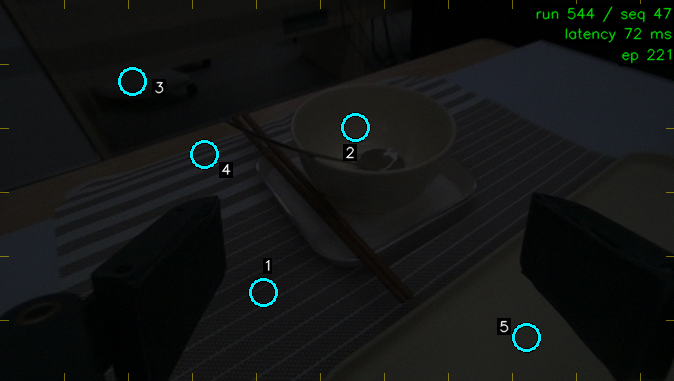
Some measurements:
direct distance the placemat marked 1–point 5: 165 millimeters
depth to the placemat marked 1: 230 millimeters
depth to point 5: 202 millimeters
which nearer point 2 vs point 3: Point 2
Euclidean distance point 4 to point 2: 158 millimeters
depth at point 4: 349 millimeters
